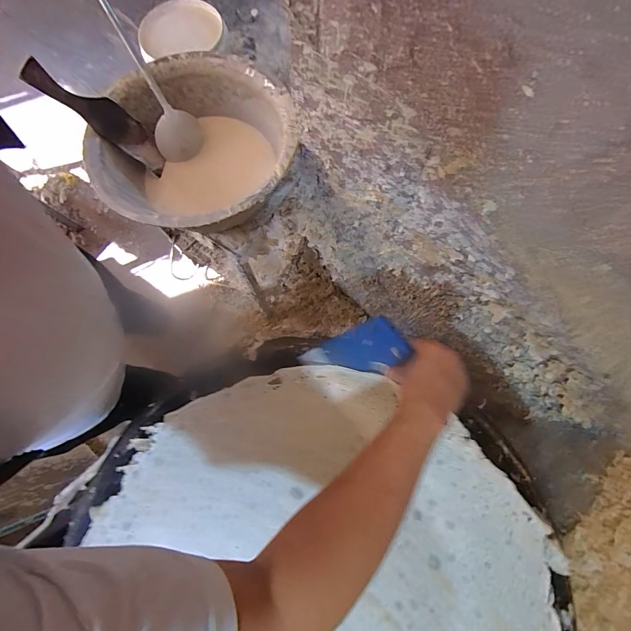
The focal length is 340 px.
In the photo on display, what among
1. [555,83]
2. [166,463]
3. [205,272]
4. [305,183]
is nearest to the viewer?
[555,83]

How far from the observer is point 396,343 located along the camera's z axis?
43.4cm

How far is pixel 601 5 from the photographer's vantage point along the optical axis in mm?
233

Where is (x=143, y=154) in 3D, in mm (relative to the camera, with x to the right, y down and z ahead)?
(-382, -358, 748)

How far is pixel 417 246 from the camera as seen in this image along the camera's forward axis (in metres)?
0.639

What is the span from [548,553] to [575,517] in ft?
0.753

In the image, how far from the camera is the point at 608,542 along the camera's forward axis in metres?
0.509

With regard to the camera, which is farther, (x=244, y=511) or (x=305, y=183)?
(x=305, y=183)

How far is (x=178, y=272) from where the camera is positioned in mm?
1314

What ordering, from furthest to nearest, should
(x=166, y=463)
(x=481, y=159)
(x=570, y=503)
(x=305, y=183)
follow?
(x=305, y=183) → (x=570, y=503) → (x=166, y=463) → (x=481, y=159)

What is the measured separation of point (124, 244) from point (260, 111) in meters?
0.868

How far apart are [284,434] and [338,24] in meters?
0.512

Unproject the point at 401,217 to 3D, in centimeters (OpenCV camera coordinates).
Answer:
(15.6, -17.6, 60.9)

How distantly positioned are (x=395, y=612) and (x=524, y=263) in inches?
18.53

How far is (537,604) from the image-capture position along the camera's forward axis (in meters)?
0.387

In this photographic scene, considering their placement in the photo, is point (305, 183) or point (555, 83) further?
point (305, 183)

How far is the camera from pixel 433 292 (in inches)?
28.16

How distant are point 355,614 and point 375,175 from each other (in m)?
0.611

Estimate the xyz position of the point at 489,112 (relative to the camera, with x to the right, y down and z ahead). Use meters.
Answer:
(0.176, -0.205, 0.341)

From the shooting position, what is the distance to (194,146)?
0.772 metres

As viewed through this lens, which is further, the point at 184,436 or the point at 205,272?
the point at 205,272

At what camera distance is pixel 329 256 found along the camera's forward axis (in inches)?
39.83

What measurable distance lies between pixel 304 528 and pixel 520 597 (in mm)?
330
